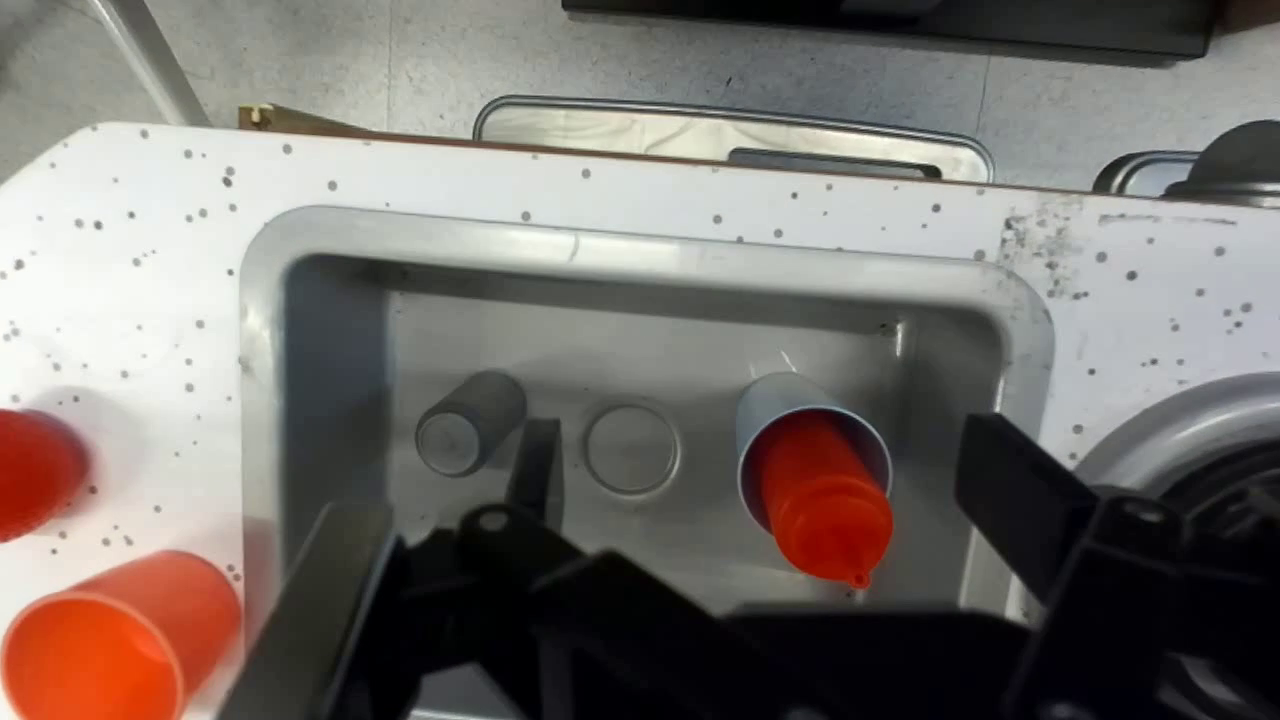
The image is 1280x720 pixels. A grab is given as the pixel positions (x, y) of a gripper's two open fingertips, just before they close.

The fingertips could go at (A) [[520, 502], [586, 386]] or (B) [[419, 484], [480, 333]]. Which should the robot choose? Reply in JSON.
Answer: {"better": "B", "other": "misses"}

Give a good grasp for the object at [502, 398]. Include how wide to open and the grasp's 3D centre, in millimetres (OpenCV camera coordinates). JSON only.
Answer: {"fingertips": [[435, 370], [516, 468]], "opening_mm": 49, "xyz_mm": [-63, 23, 285]}

